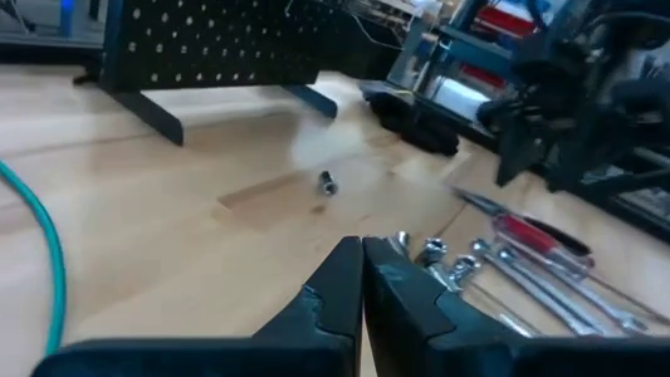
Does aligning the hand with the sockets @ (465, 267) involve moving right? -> Yes.
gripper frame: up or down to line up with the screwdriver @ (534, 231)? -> Down.
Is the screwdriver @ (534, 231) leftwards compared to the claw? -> No.
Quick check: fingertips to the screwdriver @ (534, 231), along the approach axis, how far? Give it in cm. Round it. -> Roughly 27 centimetres.
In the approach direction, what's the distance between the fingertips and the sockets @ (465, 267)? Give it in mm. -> 149 millimetres forward.
